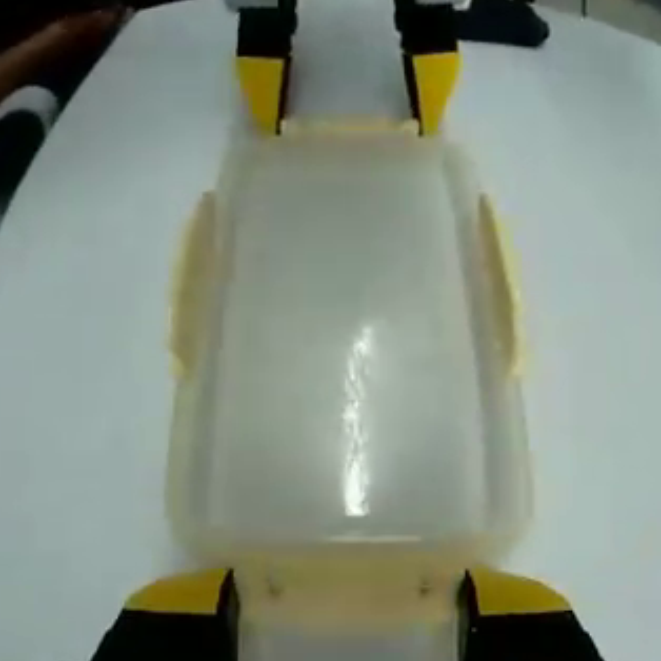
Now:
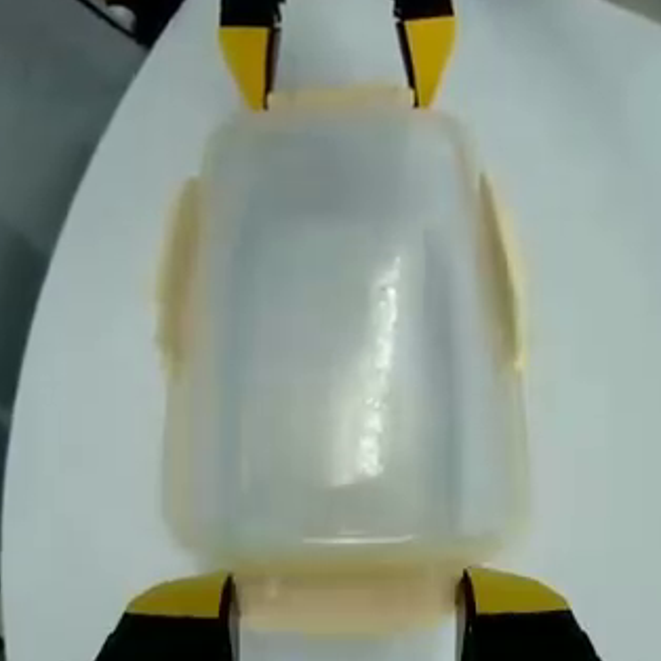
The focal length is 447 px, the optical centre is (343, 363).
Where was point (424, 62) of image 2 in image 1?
moved
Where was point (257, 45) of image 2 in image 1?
moved
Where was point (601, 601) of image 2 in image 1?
out of view
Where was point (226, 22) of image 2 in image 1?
moved
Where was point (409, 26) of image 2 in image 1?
moved
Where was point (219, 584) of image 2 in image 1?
on the gripper
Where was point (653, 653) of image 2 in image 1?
out of view
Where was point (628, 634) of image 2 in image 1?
out of view
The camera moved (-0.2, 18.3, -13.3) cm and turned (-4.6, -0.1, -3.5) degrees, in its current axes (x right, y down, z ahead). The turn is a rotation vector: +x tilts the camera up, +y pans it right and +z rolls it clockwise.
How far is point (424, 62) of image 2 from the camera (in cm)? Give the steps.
Match in image 1: it moved, so can't triangulate
Depth by eye ≈ 14.5 cm
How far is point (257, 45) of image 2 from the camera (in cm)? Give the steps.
Match in image 1: it moved, so can't triangulate
Depth by eye ≈ 14.2 cm
